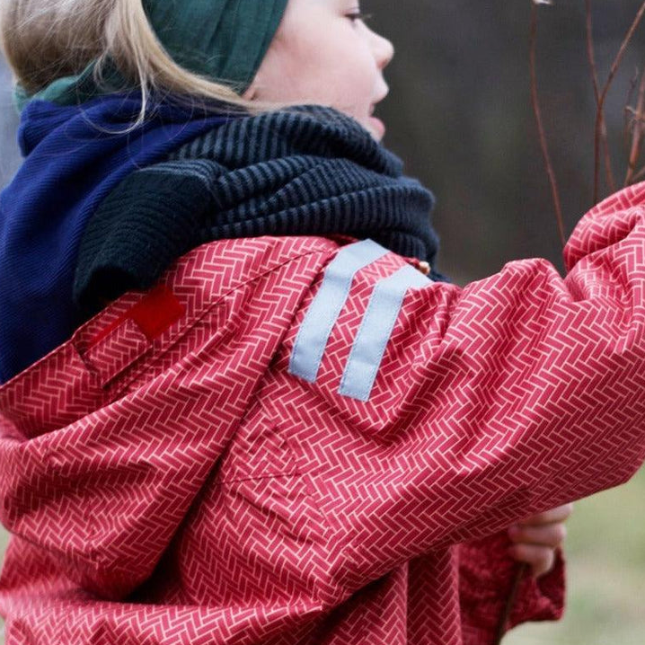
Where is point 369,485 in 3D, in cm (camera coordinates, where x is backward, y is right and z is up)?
(-140, 5, -17)

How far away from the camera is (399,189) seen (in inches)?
62.4

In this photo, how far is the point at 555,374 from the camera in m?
1.37

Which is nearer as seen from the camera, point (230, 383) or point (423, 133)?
point (230, 383)

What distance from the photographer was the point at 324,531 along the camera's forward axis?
1.39 meters

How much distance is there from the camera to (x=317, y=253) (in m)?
1.46

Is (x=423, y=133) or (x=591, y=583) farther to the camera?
(x=423, y=133)

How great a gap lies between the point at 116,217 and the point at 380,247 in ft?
0.97

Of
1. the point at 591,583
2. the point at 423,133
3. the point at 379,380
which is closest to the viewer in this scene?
the point at 379,380

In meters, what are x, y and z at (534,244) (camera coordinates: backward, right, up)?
(-11.60, 1.83, 0.67)

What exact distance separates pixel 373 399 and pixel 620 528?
17.5ft

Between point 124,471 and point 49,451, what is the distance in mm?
97

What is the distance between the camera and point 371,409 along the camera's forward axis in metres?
1.41

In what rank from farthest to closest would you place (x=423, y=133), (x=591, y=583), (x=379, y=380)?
(x=423, y=133), (x=591, y=583), (x=379, y=380)

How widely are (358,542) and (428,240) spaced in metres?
0.46

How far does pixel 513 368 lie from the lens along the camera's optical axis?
1400mm

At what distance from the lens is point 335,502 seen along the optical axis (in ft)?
4.59

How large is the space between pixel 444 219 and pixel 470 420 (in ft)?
34.3

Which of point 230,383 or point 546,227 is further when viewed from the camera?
point 546,227

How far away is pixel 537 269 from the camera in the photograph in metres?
1.43

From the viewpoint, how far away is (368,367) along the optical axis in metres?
1.41

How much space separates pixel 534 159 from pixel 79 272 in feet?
35.9

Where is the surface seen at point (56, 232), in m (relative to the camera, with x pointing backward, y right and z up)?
(-1.52, -0.30, 0.10)
